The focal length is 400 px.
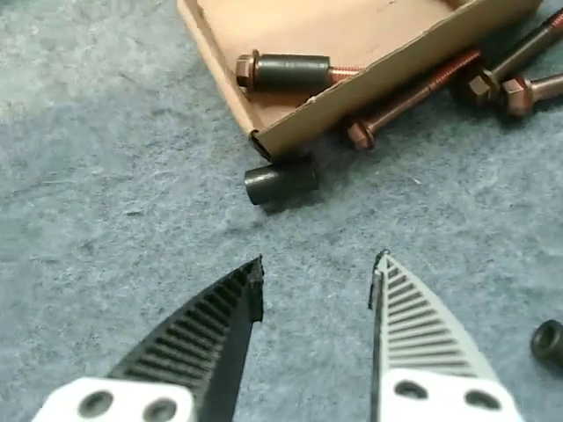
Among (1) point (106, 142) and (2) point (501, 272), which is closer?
(2) point (501, 272)

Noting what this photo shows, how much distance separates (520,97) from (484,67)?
22mm

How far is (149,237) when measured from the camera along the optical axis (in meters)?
0.215

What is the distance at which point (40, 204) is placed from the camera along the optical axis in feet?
0.750

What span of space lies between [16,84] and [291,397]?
24.0 cm

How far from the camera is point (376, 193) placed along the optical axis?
19.7cm

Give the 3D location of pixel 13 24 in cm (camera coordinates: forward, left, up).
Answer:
(24.6, 16.6, 11.6)

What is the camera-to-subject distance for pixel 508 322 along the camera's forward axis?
0.184m

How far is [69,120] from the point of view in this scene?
23.1 centimetres

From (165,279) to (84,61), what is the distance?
0.450 ft

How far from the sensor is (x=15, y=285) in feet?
0.744

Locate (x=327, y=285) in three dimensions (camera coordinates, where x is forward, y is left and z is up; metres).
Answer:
(0.198, -0.023, -0.037)

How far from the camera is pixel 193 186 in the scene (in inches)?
8.41

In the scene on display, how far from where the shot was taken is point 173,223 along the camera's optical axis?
21.4cm

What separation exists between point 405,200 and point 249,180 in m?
0.077

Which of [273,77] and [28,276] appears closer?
[273,77]

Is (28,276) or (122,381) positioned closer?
(122,381)

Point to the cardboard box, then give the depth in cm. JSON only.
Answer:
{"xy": [396, 81], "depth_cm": 18.2}
